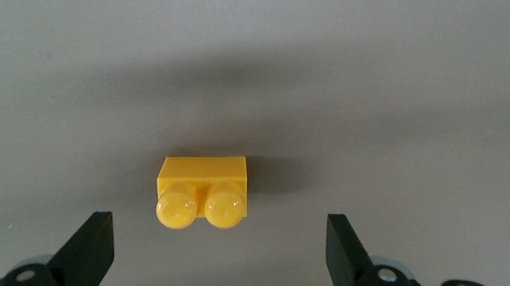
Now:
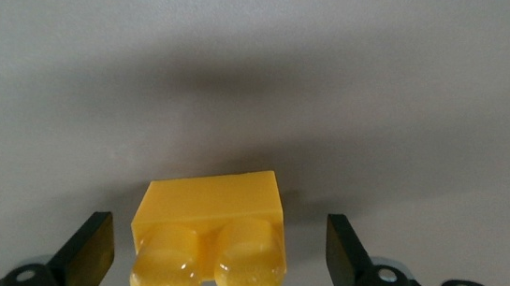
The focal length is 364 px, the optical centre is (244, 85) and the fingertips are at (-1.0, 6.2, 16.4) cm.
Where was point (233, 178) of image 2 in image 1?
[219, 158]
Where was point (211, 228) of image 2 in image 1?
[204, 185]
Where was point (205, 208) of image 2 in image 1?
[201, 174]
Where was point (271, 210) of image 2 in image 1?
[240, 178]
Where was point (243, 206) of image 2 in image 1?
[224, 174]
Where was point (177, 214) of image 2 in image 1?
[184, 176]
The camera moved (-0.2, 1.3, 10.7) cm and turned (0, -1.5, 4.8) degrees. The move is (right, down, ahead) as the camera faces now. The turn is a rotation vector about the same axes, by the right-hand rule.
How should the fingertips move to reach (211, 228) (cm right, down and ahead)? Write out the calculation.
In image 1: (204, 185)
Lens distortion: small
Corrected for the turn = (204, 185) rotated by (0, 1.5, -4.8) degrees = (222, 187)
Disparity in y = 187 - 228 = -41 px
Pixels from centre = 187 - 85 = 102 px
Depth = (focal length × move down - pixels from centre × move ahead) / disparity = (364 × 1.3 - 102 × 10.7) / (-41) = (473.2 - 1091.4) / (-41) = -618.2 / (-41) = 15.1 cm
Right of the camera = (x - centre x) × depth / focal length = (211 - 244) × 15.1 / 364 = -1.4 cm
Down from the camera = (y - centre y) × depth / focal length = (228 - 85) × 15.1 / 364 = 5.9 cm
From the fingertips = (right, down, depth) - fingertips = (-1.4, 5.9, 15.1) - (-1.0, 6.2, 16.4) = (-0.4, -0.3, -1.3) cm
Would closing now pinch that exact spot? yes
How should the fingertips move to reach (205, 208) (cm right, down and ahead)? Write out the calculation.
In image 1: (201, 174)
Lens distortion: small
Corrected for the turn = (201, 174) rotated by (0, 1.5, -4.8) degrees = (218, 177)
Disparity in y = 177 - 208 = -31 px
Pixels from centre = 177 - 85 = 92 px
Depth = (focal length × move down - pixels from centre × move ahead) / disparity = (364 × 1.3 - 92 × 10.7) / (-31) = (473.2 - 984.4) / (-31) = -511.2 / (-31) = 16.5 cm
Right of the camera = (x - centre x) × depth / focal length = (205 - 244) × 16.5 / 364 = -1.8 cm
Down from the camera = (y - centre y) × depth / focal length = (208 - 85) × 16.5 / 364 = 5.6 cm
From the fingertips = (right, down, depth) - fingertips = (-1.8, 5.6, 16.5) - (-1.0, 6.2, 16.4) = (-0.8, -0.6, 0.1) cm
Would closing now pinch that exact spot? yes
